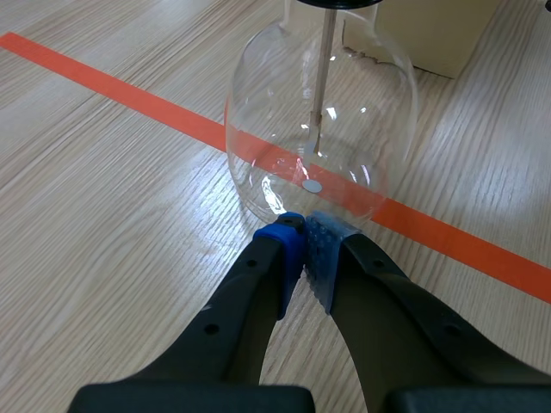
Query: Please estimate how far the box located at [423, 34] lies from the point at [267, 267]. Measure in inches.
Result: 9.2
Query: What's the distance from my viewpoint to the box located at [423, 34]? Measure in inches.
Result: 9.7
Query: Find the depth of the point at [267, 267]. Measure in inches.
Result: 4.0
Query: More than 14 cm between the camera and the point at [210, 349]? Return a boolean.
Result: False
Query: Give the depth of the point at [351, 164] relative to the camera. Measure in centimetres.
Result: 21.6
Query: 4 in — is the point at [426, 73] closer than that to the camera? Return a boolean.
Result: False
